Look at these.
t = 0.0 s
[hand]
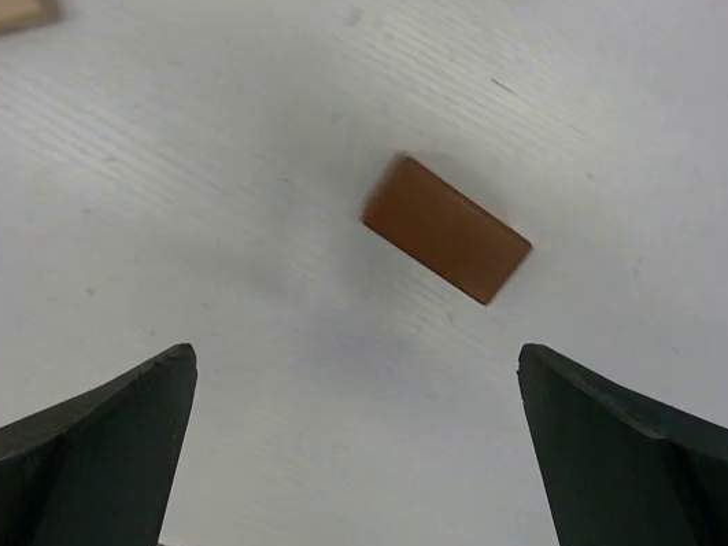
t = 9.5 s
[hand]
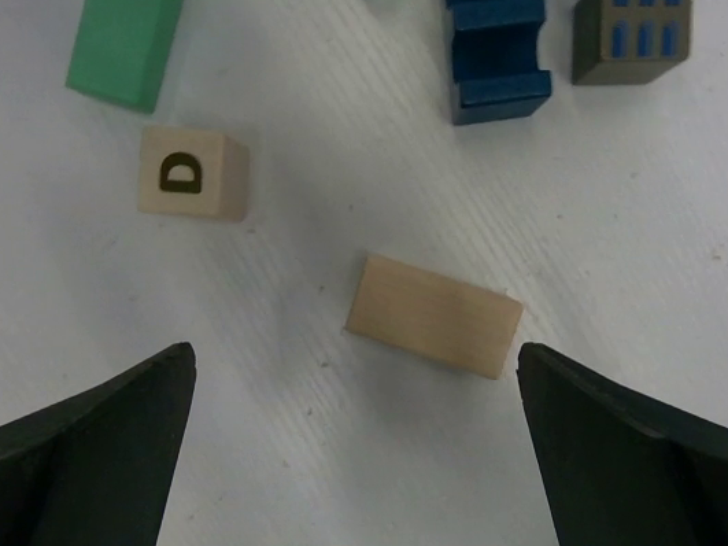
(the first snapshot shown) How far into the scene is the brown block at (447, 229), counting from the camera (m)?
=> Around 0.192m.
